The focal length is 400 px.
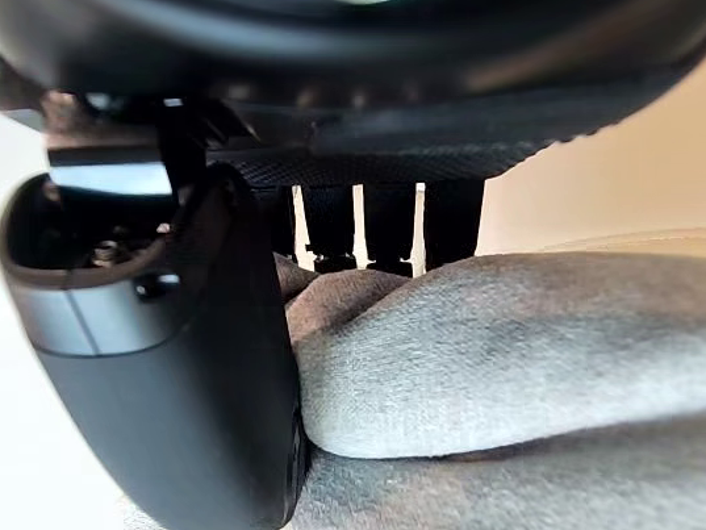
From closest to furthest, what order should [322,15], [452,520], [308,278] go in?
1. [322,15]
2. [452,520]
3. [308,278]

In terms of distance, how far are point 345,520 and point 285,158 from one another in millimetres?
70

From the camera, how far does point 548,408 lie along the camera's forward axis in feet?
0.21

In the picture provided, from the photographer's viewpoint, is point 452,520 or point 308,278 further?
point 308,278

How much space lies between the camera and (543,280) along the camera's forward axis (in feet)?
0.23

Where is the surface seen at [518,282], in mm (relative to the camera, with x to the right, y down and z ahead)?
(30, 3, 72)

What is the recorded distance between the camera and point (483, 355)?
6.8 centimetres

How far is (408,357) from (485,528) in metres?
0.03

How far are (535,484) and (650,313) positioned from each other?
0.03 m

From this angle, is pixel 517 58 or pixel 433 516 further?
pixel 433 516

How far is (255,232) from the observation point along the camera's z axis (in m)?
0.06

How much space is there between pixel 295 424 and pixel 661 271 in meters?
0.07

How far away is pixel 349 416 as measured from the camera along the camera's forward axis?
7.3cm

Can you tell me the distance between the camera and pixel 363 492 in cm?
7.5

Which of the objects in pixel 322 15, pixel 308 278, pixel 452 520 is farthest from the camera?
pixel 308 278

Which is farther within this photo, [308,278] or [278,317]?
[308,278]

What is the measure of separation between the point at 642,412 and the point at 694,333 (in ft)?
0.05

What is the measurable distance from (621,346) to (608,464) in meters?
0.02

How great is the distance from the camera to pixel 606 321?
66mm

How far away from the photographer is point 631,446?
62 millimetres

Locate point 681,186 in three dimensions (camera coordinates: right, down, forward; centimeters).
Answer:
(27.7, -6.6, 34.5)

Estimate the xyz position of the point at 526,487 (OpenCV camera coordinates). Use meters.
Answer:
(0.030, 0.038, 0.066)

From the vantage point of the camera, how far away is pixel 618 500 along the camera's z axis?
59 mm
